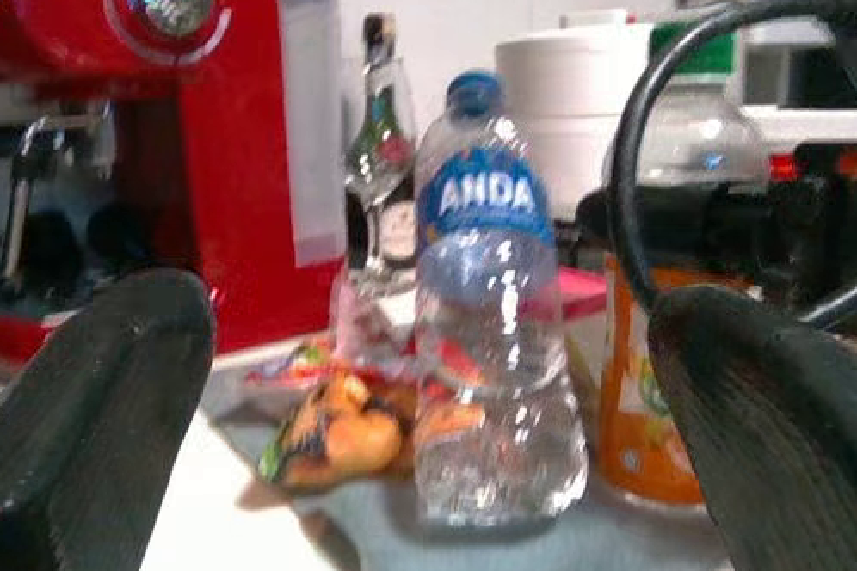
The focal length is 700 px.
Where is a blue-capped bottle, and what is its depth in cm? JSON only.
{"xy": [499, 446], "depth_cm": 23.4}
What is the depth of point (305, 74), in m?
0.475
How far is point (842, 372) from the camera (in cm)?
6.8
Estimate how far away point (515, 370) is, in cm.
24.9
